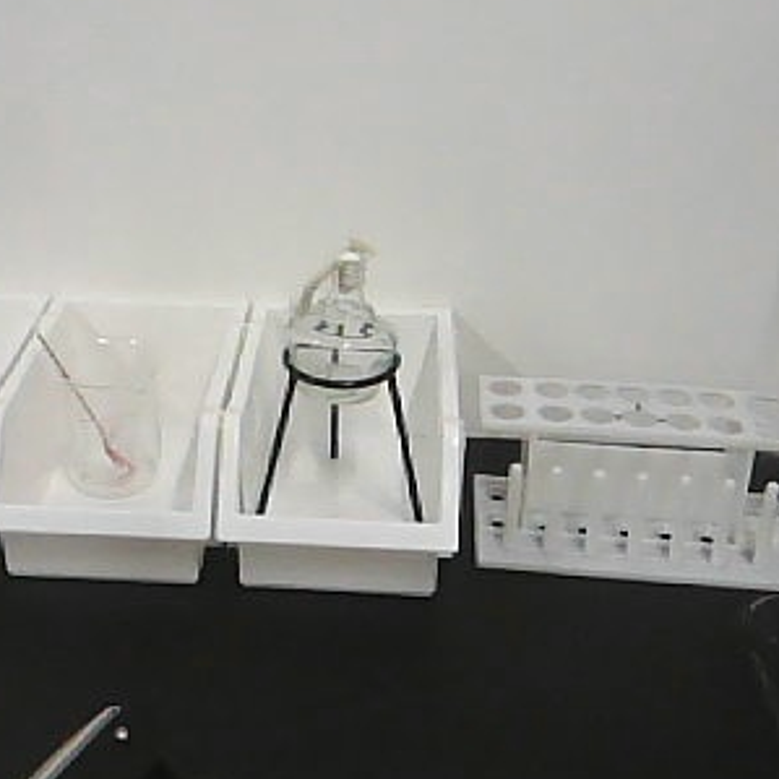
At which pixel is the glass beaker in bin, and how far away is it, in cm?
(113, 384), 101.5 cm
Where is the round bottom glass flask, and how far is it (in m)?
(342, 350), 0.904 m
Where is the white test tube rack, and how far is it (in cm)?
(613, 478), 90.0 cm
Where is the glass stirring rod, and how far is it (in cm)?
(115, 454), 96.6 cm
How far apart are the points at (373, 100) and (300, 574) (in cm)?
34.1
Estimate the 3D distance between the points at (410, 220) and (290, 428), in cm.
19.2
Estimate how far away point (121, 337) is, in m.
1.005
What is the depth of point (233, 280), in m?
0.999
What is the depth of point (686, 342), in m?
0.982
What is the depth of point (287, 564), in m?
0.840
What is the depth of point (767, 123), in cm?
91.4
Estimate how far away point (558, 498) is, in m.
0.900
